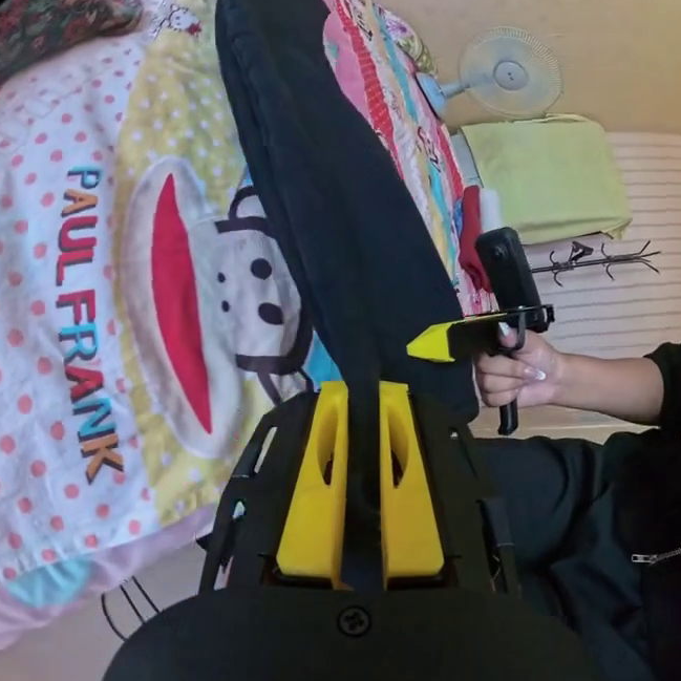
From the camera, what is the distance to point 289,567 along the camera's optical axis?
0.054 metres

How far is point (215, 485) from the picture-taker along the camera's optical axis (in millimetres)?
172

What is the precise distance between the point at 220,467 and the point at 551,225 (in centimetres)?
260.1

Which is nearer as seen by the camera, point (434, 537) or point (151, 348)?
point (434, 537)

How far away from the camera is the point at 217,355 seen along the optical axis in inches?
7.91

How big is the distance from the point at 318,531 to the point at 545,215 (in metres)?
2.573

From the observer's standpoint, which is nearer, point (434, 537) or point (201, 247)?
point (434, 537)

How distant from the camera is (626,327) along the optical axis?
189.6 cm

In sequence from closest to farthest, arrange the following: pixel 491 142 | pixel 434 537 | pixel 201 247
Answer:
pixel 434 537, pixel 201 247, pixel 491 142

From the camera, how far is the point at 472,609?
3.7 centimetres

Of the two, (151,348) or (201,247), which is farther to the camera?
(201,247)

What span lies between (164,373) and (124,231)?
0.315 feet

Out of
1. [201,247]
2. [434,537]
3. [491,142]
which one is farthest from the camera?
[491,142]

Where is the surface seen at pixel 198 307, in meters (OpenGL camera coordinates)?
(-0.098, 0.025, -0.196)

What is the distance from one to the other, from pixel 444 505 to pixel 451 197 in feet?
3.829

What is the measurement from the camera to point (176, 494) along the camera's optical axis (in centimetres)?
15.1

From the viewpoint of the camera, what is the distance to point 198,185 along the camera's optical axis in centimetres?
21.0

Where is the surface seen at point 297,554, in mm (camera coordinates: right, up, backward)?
(-11, -49, -57)

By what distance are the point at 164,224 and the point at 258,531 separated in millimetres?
207

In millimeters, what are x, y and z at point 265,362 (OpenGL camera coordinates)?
(-58, -16, -226)

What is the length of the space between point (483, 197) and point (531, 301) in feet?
3.253

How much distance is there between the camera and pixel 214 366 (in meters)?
0.197

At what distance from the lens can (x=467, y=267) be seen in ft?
3.223
